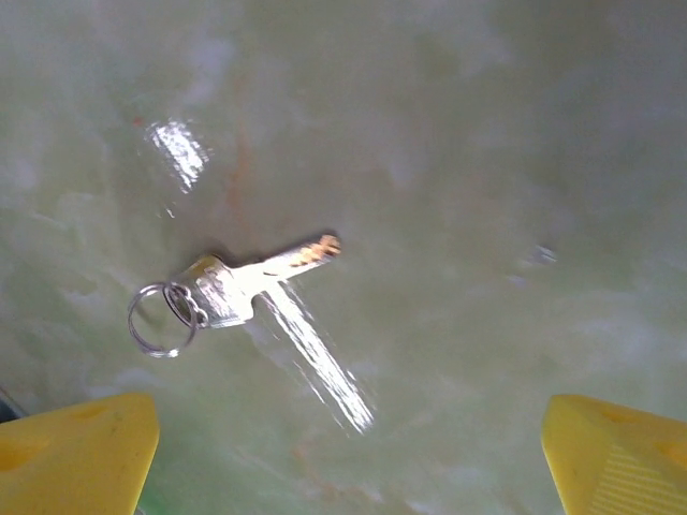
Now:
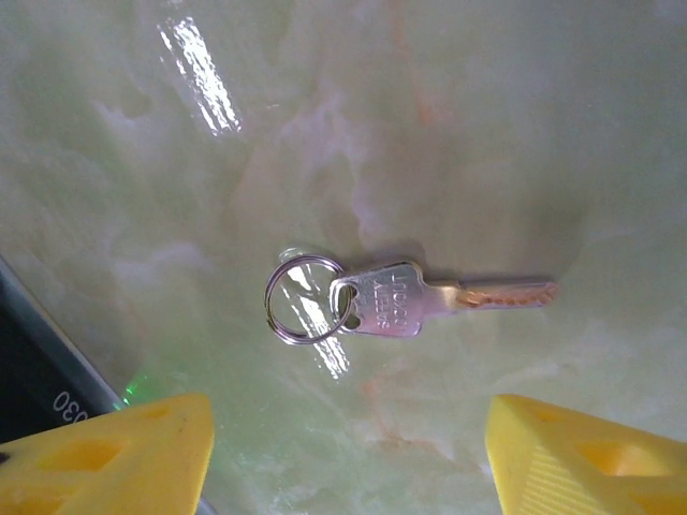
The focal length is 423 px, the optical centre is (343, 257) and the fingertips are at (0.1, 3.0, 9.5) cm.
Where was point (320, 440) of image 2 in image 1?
[273, 501]
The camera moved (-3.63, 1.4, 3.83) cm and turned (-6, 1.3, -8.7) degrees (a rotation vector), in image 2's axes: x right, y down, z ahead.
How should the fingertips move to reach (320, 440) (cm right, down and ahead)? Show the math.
In image 1: (273, 501)
Lens distortion: small
Without the rotation = (273, 501) rotated by (6, -1.3, 8.7) degrees = (236, 433)
Shift in x = 236 - 320 = -84 px
Pixels from centre = 236 - 343 = -107 px
Depth = (focal length * move right - pixels from centre * move ahead) / shift = (423 * (-3.63) - (-107) * 3.83) / (-84) = (-1535.49 - (-409.81)) / (-84) = -1125.68 / (-84) = 13.4 cm
Right of the camera = (x - centre x) * depth / focal length = (320 - 343) * 13.4 / 423 = -0.7 cm
Down from the camera = (y - centre y) * depth / focal length = (440 - 257) * 13.4 / 423 = 5.8 cm
From the fingertips = (right, down, depth) - fingertips = (-0.7, 5.8, 13.4) - (0.1, 3.0, 9.5) = (-0.8, 2.8, 3.9) cm
Between the fingers? no
